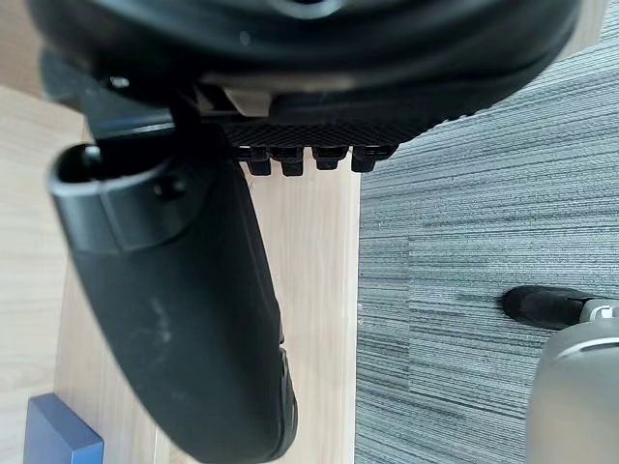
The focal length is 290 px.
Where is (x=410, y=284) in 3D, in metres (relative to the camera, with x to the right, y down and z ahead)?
(0.205, 0.107, 0.626)

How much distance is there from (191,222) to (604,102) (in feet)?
2.307

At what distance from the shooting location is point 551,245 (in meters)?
0.500

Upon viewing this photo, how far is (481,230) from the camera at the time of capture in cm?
56.3

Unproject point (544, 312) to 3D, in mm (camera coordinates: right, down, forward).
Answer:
(378, 129, 480)

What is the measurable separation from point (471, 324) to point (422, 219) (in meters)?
0.226

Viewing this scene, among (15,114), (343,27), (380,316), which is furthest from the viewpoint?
(380,316)

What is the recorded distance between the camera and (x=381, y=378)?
0.636 metres

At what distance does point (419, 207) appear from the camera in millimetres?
637

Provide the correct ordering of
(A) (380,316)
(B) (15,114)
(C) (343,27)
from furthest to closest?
1. (A) (380,316)
2. (B) (15,114)
3. (C) (343,27)

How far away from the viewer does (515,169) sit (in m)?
0.543

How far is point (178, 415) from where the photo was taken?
6.6cm

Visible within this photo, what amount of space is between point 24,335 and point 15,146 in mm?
303

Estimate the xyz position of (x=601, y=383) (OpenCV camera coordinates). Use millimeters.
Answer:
(170, 89, 169)

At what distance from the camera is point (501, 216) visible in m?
0.547

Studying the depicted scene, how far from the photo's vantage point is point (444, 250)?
597 millimetres

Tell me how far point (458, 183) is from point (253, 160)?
1.895 feet

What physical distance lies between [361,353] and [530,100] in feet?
2.019

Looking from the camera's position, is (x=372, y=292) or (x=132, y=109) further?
(x=372, y=292)

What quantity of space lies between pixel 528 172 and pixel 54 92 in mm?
653

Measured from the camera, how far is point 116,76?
1.91 inches
